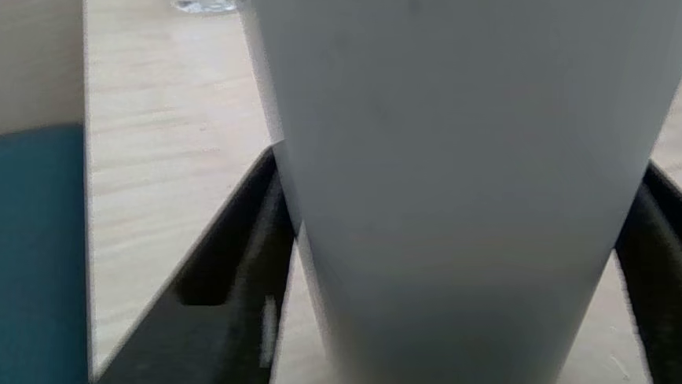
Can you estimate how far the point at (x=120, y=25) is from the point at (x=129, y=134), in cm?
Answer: approx 21.6 centimeters
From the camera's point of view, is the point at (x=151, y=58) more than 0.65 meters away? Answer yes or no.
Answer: No
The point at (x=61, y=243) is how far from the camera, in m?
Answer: I'd estimate 0.686 meters.
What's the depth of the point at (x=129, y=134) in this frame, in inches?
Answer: The camera is 10.8 inches from the point at (x=129, y=134).
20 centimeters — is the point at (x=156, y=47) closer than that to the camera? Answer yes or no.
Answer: No
